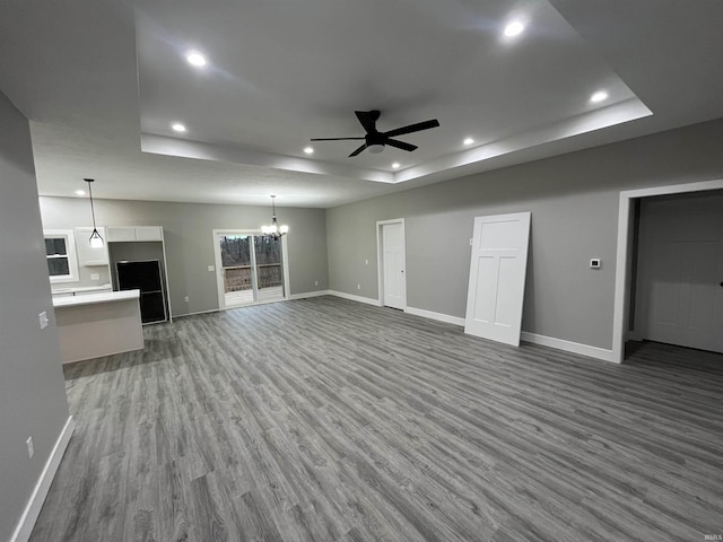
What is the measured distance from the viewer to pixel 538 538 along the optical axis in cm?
154

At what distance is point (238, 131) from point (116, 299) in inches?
126

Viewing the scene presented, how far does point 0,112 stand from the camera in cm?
183

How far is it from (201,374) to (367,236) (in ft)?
16.0

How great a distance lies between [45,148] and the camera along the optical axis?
10.1 ft

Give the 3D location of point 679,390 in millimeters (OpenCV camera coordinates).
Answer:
(3210, 1203, 2945)

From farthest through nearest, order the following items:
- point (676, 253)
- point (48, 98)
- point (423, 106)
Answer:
point (676, 253) > point (423, 106) > point (48, 98)

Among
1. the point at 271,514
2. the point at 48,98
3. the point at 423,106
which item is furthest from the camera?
the point at 423,106

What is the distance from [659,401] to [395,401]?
2.47 m

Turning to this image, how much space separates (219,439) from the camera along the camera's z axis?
2.42 meters

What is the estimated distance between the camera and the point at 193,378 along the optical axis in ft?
11.8

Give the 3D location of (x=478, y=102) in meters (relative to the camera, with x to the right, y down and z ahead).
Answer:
(1.15, -1.66, 2.86)

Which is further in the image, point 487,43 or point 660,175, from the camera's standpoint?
point 660,175

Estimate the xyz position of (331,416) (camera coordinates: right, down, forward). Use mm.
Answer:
(-279, 1353, 2719)

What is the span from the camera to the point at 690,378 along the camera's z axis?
10.4 feet

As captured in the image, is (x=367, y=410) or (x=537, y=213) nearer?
(x=367, y=410)

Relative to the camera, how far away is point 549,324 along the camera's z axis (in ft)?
13.8

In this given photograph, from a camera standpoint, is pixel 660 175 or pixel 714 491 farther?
pixel 660 175

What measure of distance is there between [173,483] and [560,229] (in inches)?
195

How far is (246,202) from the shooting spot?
7.29 meters

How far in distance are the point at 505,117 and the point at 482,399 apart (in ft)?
9.88

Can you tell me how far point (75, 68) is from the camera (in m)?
1.72

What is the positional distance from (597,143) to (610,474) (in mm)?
3518
